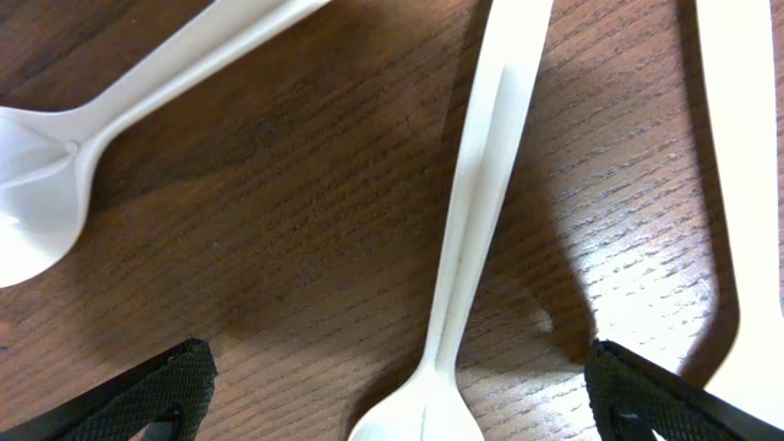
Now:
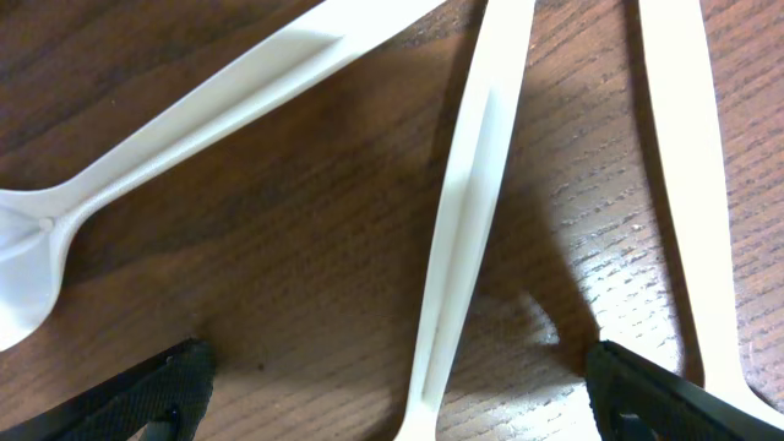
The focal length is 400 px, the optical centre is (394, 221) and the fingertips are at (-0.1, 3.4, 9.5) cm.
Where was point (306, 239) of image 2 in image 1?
[326, 166]
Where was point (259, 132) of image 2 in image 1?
[281, 50]
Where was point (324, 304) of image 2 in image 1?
[343, 235]
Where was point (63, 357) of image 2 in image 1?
[92, 283]
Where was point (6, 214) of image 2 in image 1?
[34, 136]
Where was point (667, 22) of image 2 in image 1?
out of view
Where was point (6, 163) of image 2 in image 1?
[32, 86]
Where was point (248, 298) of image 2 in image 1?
[269, 225]
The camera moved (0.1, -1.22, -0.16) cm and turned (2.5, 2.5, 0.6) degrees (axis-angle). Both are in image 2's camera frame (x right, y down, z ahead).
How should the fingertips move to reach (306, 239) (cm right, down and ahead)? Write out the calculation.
In image 1: (326, 166)
Lens distortion: small
Corrected for the turn = (326, 166) rotated by (-2.5, -2.5, -0.6) degrees = (308, 184)
Shift in y = 184 - 239 = -55 px
Pixels from centre = 184 - 221 = -37 px
Depth = (focal length * move down - pixels from centre * move ahead) / shift = (400 * (-1.22) - (-37) * (-0.16)) / (-55) = (-488 - 5.92) / (-55) = -493.92 / (-55) = 9.0 cm
Right of the camera = (x - centre x) * depth / focal length = (306 - 394) * 9.0 / 400 = -2.0 cm
Down from the camera = (y - centre y) * depth / focal length = (239 - 221) * 9.0 / 400 = 0.4 cm
From the fingertips = (right, down, depth) - fingertips = (-2.0, 0.4, 9.0) - (-0.1, 3.4, 9.5) = (-1.9, -3.0, -0.5) cm
Would closing now pinch that exact spot? no
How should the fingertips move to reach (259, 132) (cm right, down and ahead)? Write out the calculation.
In image 1: (281, 50)
Lens distortion: small
Corrected for the turn = (281, 50) rotated by (-2.5, -2.5, -0.6) degrees = (262, 69)
Shift in y = 69 - 132 = -63 px
Pixels from centre = 69 - 221 = -152 px
Depth = (focal length * move down - pixels from centre * move ahead) / shift = (400 * (-1.22) - (-152) * (-0.16)) / (-63) = (-488 - 24.32) / (-63) = -512.32 / (-63) = 8.1 cm
Right of the camera = (x - centre x) * depth / focal length = (259 - 394) * 8.1 / 400 = -2.7 cm
Down from the camera = (y - centre y) * depth / focal length = (132 - 221) * 8.1 / 400 = -1.8 cm
From the fingertips = (right, down, depth) - fingertips = (-2.7, -1.8, 8.1) - (-0.1, 3.4, 9.5) = (-2.6, -5.2, -1.4) cm
Would closing now pinch that exact spot? no
